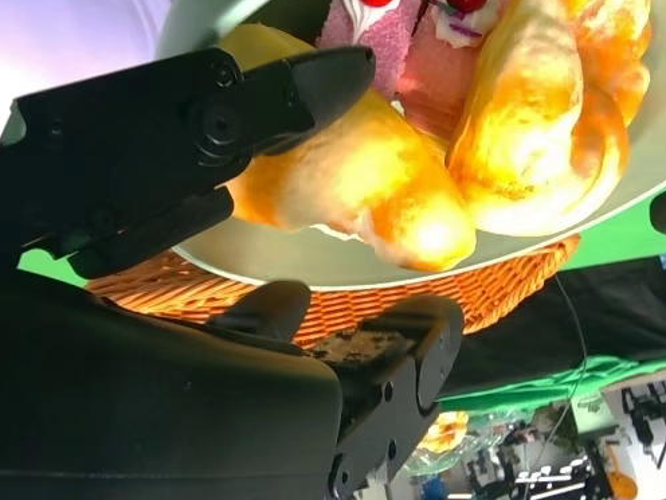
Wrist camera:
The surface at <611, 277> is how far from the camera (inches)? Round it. It's roughly 39 inches from the lens.
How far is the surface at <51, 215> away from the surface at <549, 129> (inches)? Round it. I'd say 5 inches.
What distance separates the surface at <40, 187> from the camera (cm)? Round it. 7 centimeters or so.
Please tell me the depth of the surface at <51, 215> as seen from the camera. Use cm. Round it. I'd say 7 centimeters.
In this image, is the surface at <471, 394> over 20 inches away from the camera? Yes
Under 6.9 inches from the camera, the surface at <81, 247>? Yes
